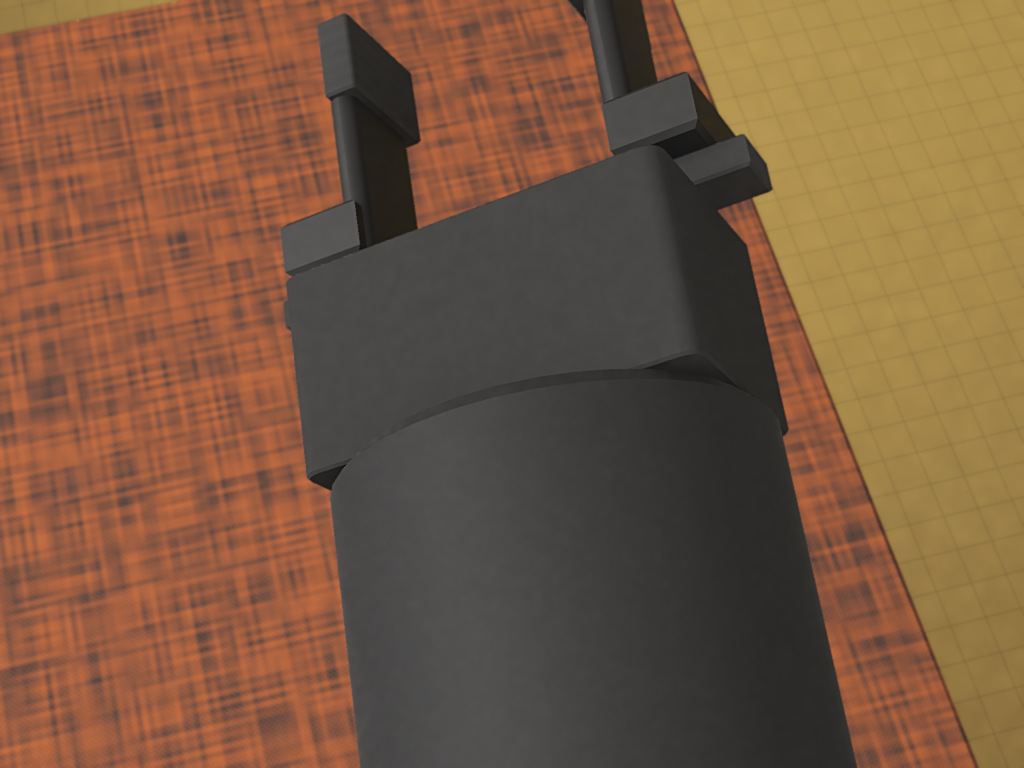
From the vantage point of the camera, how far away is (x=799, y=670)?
0.24 m

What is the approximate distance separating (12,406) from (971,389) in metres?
0.98

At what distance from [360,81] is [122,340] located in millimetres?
299

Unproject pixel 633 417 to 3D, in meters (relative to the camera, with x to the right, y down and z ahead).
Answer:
(0.017, 0.005, 0.245)

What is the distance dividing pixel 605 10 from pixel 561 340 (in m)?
0.07

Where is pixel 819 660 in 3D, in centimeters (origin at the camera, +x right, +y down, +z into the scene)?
(4.5, 4.0, 24.9)

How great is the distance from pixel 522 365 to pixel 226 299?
0.35 m

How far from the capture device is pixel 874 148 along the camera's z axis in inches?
59.34

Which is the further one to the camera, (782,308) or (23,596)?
(782,308)

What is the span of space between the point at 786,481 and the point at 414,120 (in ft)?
0.36

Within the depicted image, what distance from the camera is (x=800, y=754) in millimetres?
235

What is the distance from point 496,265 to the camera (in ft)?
0.88

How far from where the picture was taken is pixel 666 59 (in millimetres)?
648

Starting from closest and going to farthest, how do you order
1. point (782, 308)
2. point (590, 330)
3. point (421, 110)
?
point (590, 330)
point (782, 308)
point (421, 110)

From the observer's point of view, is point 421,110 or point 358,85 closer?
point 358,85

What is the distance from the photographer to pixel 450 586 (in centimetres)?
24.1

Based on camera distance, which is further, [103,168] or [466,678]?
[103,168]

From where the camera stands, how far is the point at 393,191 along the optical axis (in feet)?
1.03

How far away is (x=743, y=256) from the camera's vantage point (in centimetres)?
29.5

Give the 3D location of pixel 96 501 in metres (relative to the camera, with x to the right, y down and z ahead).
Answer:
(-0.135, 0.038, 0.557)

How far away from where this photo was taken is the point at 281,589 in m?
0.54

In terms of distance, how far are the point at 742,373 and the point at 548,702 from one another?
67 mm

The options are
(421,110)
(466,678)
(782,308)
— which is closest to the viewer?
(466,678)
